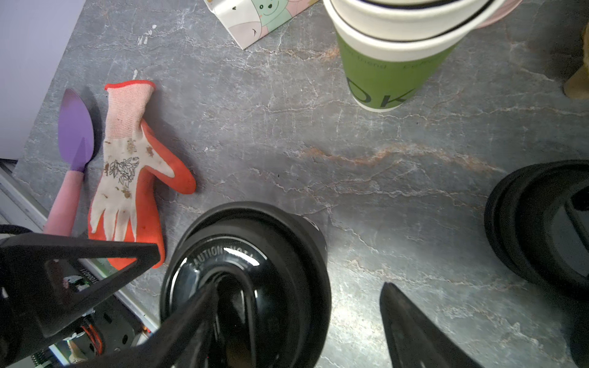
The glove seen at [128, 178] — depth?
[a] 133 millimetres
[b] 454 millimetres
[c] 246 millimetres
Answer: [c]
Camera distance of the spot at [113, 309]?
[a] 251 millimetres
[b] 162 millimetres
Answer: [a]
which one is more distant the lid seen at [249, 270] or the spot at [397, 208]
[a] the lid seen at [249, 270]
[b] the spot at [397, 208]
Answer: [b]
Distance of the spot at [417, 265] from camera < 100 millimetres?
[a] Yes
[b] No
Answer: [b]
How much extra distance from the camera does the spot at [137, 20] have compared with the spot at [377, 226]?
[a] 104 millimetres
[b] 151 millimetres
Answer: [a]
What's the length of the vector from the lid seen at [249, 270] to the glove seen at [128, 178]?
[a] 428 millimetres
[b] 246 millimetres
Answer: [b]
